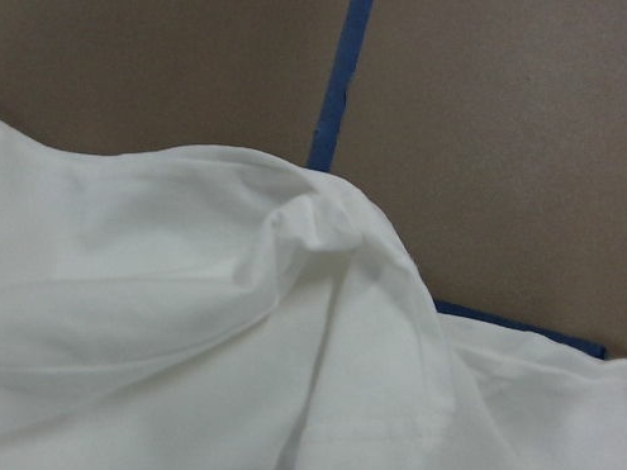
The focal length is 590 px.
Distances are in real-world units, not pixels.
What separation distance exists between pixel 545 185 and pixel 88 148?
19.2 cm

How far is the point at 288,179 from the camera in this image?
0.23 m

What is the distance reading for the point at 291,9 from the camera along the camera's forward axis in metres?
0.26

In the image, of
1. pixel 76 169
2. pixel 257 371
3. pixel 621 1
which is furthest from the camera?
pixel 621 1

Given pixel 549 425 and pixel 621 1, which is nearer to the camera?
pixel 549 425

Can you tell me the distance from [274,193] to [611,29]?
0.545 feet

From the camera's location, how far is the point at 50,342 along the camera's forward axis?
19.3 cm

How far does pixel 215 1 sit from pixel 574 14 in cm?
16.0

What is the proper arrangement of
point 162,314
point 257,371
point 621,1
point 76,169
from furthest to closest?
point 621,1
point 76,169
point 257,371
point 162,314

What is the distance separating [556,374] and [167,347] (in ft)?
0.47

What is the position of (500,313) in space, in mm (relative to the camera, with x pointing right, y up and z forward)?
(74, -31, 232)

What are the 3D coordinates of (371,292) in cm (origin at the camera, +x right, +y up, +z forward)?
(2.2, -2.1, 22.2)

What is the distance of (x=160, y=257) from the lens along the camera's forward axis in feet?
0.76

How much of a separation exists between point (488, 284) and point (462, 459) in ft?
0.22

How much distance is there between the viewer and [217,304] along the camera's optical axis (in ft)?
0.68

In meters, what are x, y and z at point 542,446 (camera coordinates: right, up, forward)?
(0.084, -0.078, 0.218)

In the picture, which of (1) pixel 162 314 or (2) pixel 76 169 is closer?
(1) pixel 162 314

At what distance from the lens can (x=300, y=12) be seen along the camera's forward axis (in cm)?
26.0

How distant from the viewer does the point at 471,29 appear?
0.845 feet

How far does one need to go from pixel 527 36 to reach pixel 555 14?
1.7 cm

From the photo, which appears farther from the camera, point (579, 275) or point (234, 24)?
point (234, 24)

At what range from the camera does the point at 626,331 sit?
9.07 inches

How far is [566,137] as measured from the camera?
0.807 feet
